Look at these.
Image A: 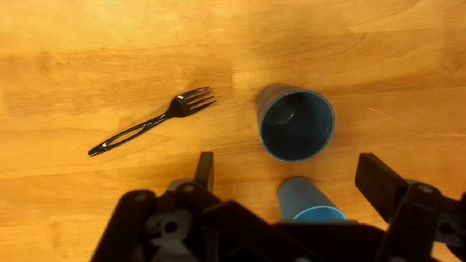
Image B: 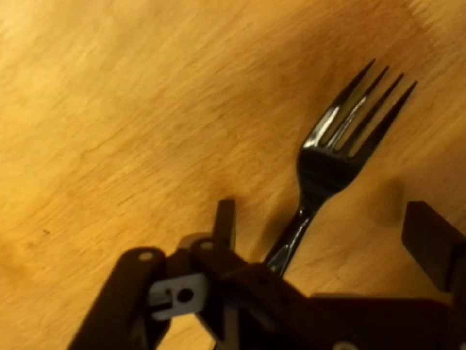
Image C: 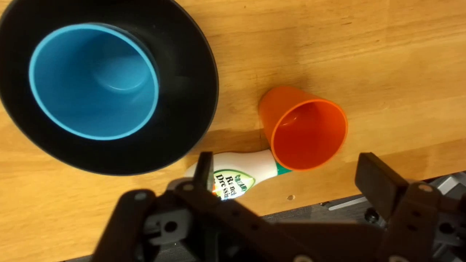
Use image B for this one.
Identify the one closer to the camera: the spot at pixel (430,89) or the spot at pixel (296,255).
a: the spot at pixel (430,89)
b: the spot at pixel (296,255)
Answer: a
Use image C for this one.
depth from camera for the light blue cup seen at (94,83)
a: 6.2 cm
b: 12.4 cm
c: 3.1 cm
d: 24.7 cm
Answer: d
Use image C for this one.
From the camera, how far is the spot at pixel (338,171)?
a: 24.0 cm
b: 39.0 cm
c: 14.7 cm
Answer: b
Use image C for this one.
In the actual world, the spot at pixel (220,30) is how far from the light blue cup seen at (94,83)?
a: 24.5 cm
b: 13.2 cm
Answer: b
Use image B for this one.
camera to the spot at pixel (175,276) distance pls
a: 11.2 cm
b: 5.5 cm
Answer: a
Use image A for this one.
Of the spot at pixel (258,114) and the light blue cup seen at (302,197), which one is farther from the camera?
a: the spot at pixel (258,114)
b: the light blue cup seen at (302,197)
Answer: b
